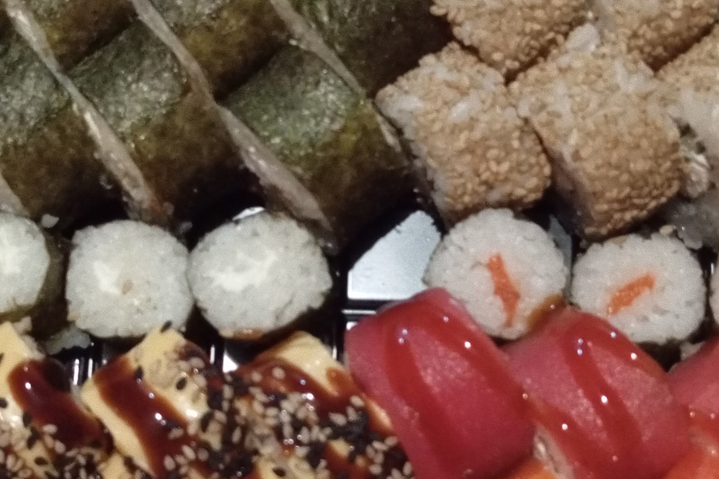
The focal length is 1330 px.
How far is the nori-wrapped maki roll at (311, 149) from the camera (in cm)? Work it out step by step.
Edges: (264, 65), (385, 209)
Actual size ≈ 4.7 cm
Size in the image = √((385 - 264)² + (209 - 65)²) = 188 px
Distance = focal length × actual size / size in the image = 1330 × 4.7 / 188 = 33.2 cm
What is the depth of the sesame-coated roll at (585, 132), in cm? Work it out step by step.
Edges: (562, 43), (647, 216)
Actual size ≈ 4.4 cm
Size in the image = √((647 - 562)² + (216 - 43)²) = 193 px
Distance = focal length × actual size / size in the image = 1330 × 4.4 / 193 = 30.3 cm
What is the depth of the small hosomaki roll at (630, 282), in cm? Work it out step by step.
Edges: (570, 289), (706, 289)
Actual size ≈ 3.1 cm
Size in the image = 706 - 570 = 136 px
Distance = focal length × actual size / size in the image = 1330 × 3.1 / 136 = 30.3 cm
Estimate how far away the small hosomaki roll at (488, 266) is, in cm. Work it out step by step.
Edges: (450, 229), (549, 308)
Actual size ≈ 2.9 cm
Size in the image = √((549 - 450)² + (308 - 229)²) = 127 px
Distance = focal length × actual size / size in the image = 1330 × 2.9 / 127 = 30.4 cm
